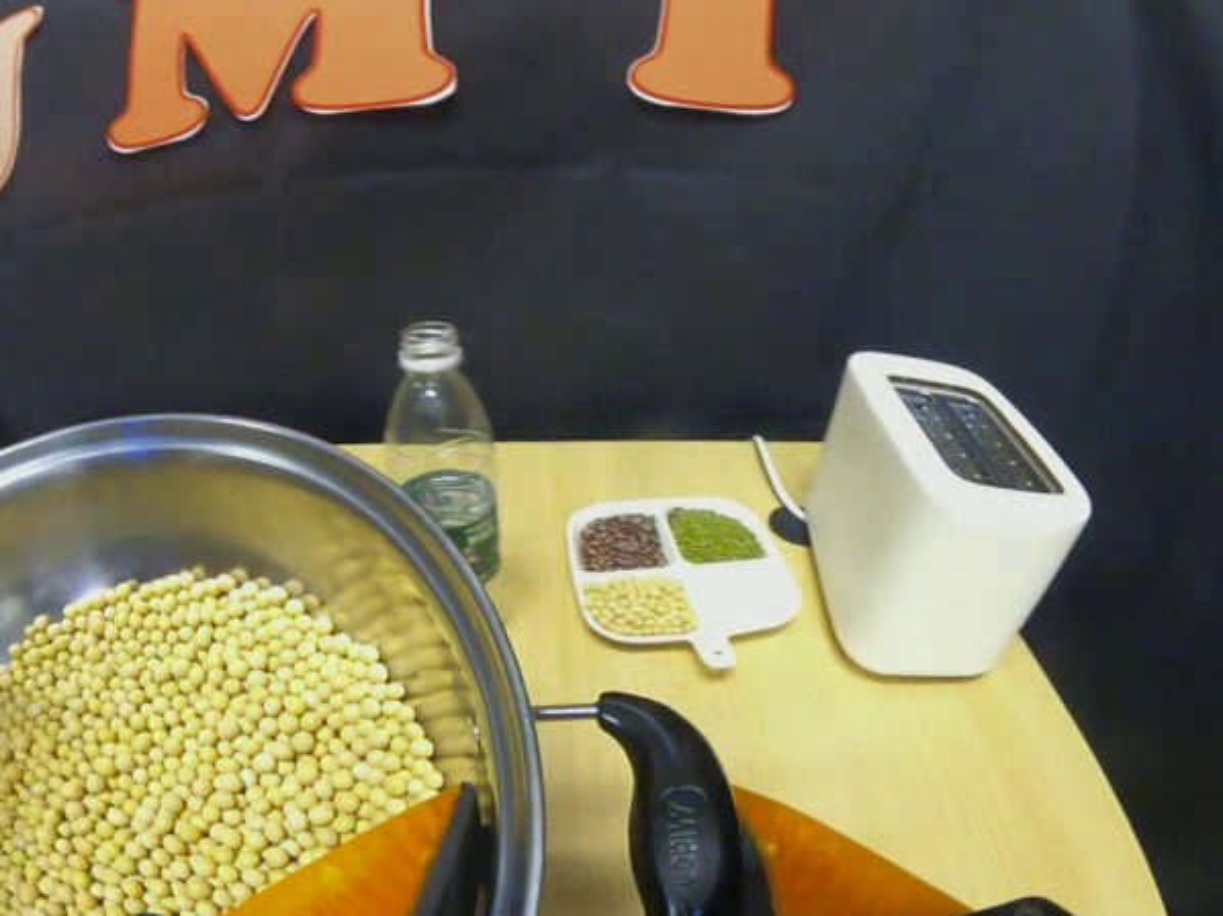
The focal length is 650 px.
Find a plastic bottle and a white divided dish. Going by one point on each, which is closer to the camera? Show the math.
Plastic bottle: pixel (440, 426), depth: about 31.0 cm
White divided dish: pixel (741, 596), depth: about 42.6 cm
Comparison: 31.0 < 42.6
Closer: plastic bottle
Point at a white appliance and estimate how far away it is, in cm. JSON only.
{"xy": [949, 504], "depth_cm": 29.5}
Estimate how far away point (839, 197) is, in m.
0.54
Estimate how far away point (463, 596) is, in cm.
14.9
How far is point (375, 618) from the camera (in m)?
0.20
